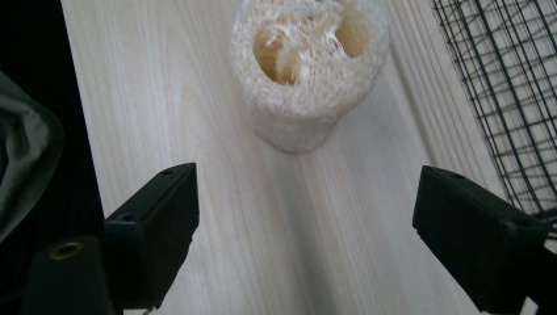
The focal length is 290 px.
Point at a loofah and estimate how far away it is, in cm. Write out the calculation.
Location: (310, 43)
Endpoints: (238, 76), (375, 76)
Span in pixels = 375 - 238 = 137 px
Real span ~ 5.3 cm
Depth = focal length * real span / span in pixels = 290 * 5.3 / 137 = 11.2 cm
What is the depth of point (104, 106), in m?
0.187
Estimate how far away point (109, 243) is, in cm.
6.4
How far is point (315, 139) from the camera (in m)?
0.164
